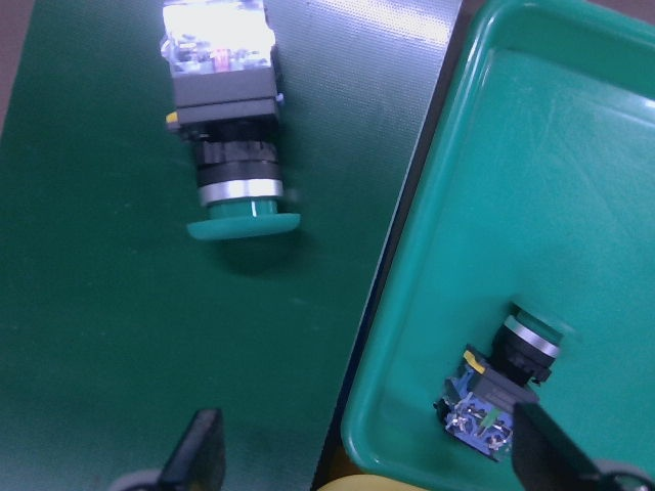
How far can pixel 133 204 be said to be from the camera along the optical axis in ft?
0.59

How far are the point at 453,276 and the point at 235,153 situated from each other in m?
0.15

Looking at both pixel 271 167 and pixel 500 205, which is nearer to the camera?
pixel 271 167

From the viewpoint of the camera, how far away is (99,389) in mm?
185

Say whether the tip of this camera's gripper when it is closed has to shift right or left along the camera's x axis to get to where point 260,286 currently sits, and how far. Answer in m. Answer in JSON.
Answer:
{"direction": "left", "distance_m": 0.038}

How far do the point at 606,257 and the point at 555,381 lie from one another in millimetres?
73

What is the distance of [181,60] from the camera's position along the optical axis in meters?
0.15

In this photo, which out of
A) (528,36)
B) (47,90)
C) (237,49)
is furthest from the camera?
(528,36)

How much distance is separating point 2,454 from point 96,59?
0.517 ft

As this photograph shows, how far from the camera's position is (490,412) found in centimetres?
24.0

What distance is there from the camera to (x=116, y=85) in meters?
0.17

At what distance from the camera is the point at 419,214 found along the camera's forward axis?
0.744ft

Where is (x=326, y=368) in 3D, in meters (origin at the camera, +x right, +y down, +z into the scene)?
(-0.001, 0.048, 0.186)

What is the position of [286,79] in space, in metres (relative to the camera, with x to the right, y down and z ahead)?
(-0.016, -0.061, 0.176)

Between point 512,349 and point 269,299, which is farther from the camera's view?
point 512,349

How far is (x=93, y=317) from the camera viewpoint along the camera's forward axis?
18.2 cm

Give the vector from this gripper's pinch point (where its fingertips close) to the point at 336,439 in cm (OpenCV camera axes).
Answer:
(-0.8, 4.5, 9.2)

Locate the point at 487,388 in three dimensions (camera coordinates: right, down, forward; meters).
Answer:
(0.079, 0.071, 0.237)

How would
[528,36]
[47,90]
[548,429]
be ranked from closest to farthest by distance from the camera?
[548,429]
[47,90]
[528,36]

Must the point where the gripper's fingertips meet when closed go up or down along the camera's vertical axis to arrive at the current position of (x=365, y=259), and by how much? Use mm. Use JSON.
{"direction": "up", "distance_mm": 52}

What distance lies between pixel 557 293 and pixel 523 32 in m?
0.14

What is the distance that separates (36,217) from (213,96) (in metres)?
0.09

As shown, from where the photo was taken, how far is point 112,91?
17.5 centimetres

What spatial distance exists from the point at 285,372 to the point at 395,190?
0.08m

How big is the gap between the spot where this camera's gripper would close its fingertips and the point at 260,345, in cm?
4.9

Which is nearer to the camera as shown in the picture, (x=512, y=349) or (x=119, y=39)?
(x=119, y=39)

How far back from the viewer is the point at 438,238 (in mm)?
254
